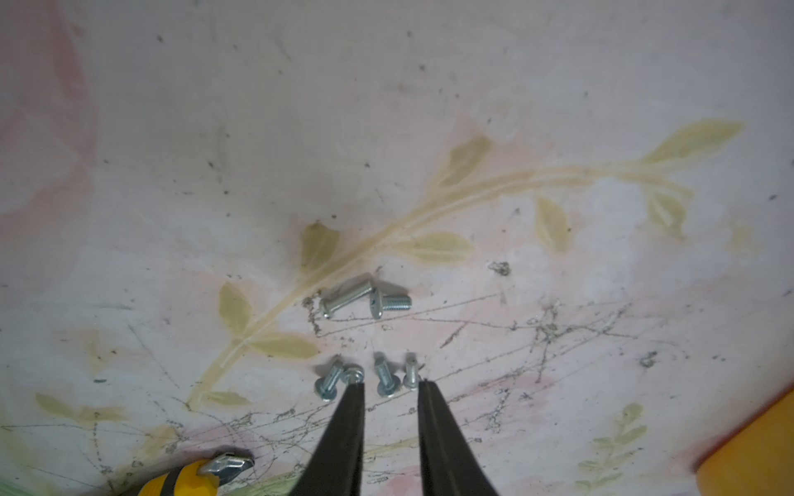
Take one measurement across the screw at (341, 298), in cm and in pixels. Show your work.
True size ≈ 2.5 cm
Endpoints: (321, 311), (371, 281)
Apparent size = sqrt((371 - 321)^2 + (311 - 281)^2) = 58 px
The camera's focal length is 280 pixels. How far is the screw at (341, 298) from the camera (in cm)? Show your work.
Depth = focal length * true size / apparent size = 280 * 2.5 / 58 = 12.1 cm
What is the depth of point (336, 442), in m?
0.068
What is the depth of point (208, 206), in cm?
9.1
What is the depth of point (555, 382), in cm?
15.3
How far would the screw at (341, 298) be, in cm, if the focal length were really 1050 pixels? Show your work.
Depth = focal length * true size / apparent size = 1050 * 2.5 / 58 = 45.3 cm
